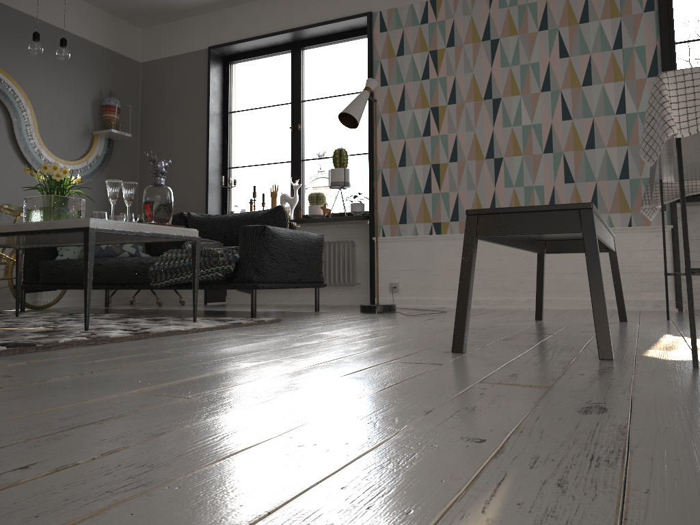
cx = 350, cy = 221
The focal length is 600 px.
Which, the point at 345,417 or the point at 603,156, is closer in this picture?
the point at 345,417

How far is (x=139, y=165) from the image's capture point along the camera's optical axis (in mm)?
6514

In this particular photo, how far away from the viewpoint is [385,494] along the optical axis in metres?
0.65

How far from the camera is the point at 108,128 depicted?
5.93 m

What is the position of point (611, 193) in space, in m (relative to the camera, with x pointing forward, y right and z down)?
(4.45, 1.92, -0.20)

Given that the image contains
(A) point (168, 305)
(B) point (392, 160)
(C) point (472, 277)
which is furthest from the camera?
(A) point (168, 305)

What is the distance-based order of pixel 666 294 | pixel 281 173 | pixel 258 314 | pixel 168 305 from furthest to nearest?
1. pixel 281 173
2. pixel 168 305
3. pixel 258 314
4. pixel 666 294

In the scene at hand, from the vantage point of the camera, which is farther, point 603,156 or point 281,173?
point 281,173

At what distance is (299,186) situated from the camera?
572 centimetres

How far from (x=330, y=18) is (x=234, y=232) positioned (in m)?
2.39

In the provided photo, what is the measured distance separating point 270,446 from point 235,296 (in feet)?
17.8

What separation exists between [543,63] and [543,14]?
40 cm

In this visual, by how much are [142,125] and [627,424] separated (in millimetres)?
6352

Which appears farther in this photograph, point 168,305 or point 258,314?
point 168,305

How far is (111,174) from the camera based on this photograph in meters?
6.18

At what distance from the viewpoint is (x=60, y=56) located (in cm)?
337

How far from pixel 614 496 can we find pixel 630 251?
4102 mm

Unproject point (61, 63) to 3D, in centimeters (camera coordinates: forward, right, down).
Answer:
(572, -272, -149)

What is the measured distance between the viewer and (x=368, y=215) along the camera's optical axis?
5.28 metres

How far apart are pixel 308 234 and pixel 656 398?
3371mm

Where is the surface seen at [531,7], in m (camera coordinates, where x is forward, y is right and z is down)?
(4.82, 1.45, -1.70)

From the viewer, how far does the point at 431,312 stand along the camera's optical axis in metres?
4.30

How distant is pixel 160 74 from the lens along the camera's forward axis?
6.49 m
